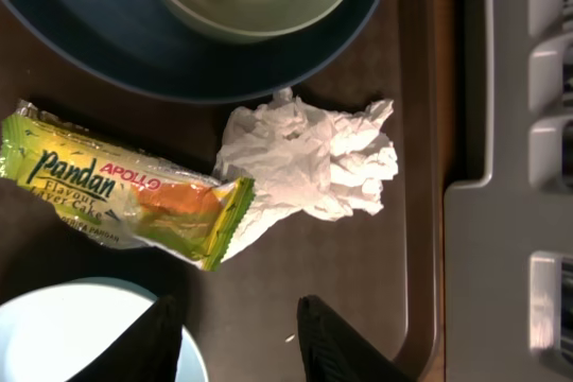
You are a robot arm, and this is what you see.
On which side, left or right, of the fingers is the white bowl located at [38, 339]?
left
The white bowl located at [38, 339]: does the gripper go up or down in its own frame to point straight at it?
down
